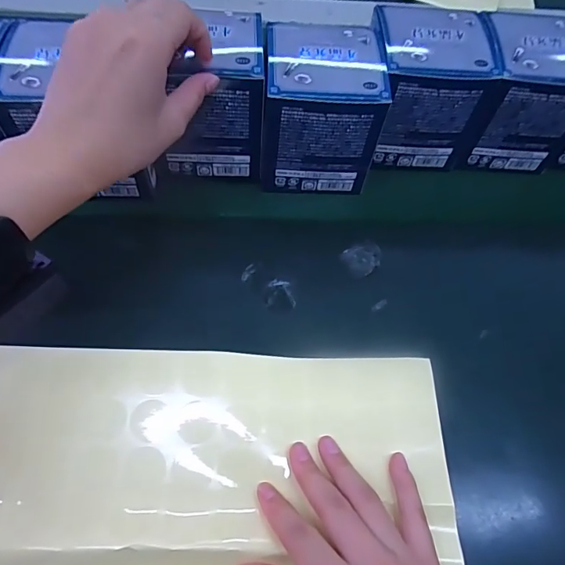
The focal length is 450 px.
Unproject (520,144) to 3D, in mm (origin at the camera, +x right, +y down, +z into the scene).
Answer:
(192, -111, 358)

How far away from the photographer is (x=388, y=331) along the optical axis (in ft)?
1.00

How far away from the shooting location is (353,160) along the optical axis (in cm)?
33.2

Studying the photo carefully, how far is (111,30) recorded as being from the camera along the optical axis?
0.21 m

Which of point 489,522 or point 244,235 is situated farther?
point 244,235

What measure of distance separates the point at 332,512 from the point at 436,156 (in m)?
0.28

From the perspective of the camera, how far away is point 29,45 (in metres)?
0.28

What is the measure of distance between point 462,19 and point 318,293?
231 millimetres

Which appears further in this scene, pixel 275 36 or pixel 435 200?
pixel 435 200

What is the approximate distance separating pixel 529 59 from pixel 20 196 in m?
0.34

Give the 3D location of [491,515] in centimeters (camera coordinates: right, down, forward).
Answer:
(11.9, 13.3, 25.3)

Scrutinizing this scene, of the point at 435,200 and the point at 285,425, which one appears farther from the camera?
the point at 435,200

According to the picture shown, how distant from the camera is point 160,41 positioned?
218mm

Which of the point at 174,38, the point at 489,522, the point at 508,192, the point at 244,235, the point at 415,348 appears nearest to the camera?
the point at 174,38

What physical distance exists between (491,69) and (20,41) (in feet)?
1.03

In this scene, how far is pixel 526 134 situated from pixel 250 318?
259 millimetres

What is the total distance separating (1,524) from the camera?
0.768 ft

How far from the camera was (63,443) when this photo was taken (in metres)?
0.26

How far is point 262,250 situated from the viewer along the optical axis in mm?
331

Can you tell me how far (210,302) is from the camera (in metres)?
0.31

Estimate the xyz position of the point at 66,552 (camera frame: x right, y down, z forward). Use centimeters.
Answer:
(-11.0, 13.8, 22.8)

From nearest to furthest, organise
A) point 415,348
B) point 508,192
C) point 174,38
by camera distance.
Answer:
point 174,38 → point 415,348 → point 508,192

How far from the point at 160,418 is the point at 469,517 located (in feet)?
0.61
